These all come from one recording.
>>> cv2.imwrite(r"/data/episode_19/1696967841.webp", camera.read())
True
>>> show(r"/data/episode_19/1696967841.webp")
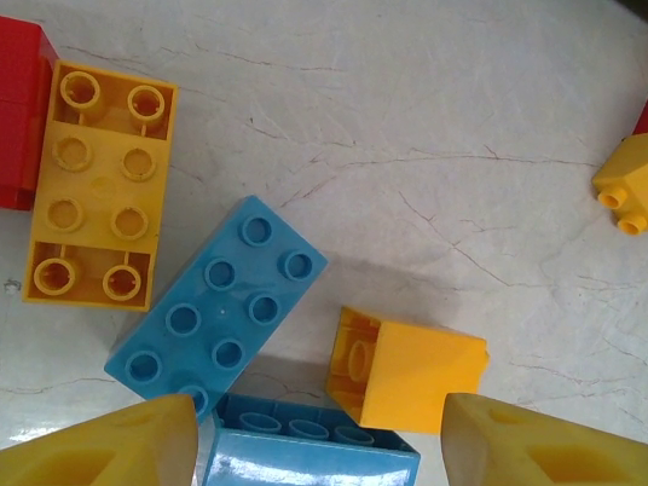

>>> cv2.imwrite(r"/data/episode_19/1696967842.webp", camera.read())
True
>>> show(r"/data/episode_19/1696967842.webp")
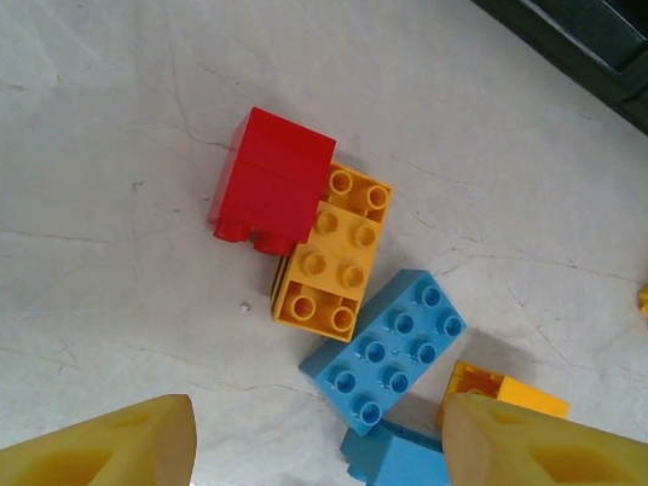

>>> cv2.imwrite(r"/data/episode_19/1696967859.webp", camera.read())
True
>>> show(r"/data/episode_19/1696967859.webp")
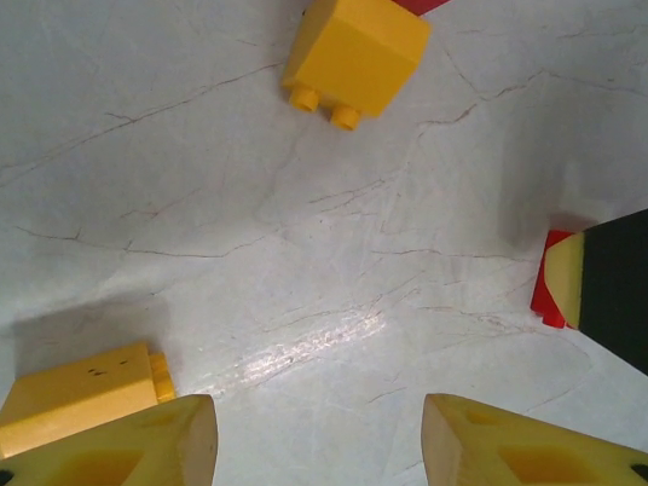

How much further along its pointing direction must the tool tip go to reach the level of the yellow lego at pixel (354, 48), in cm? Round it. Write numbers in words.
eight centimetres

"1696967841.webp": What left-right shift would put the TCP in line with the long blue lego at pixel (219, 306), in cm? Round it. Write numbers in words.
three centimetres left

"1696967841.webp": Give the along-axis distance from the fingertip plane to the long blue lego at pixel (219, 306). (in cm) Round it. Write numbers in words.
five centimetres

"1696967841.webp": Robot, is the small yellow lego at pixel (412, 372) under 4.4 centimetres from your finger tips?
no

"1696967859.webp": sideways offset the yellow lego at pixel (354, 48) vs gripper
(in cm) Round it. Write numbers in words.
one centimetre right

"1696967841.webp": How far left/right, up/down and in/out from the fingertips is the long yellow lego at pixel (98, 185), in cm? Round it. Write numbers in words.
six centimetres left, three centimetres up, five centimetres forward

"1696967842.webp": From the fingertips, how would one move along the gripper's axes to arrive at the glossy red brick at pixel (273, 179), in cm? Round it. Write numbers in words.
one centimetre left, two centimetres up, eight centimetres forward

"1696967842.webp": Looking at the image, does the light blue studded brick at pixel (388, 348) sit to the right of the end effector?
yes

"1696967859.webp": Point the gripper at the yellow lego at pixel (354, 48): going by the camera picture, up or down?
up

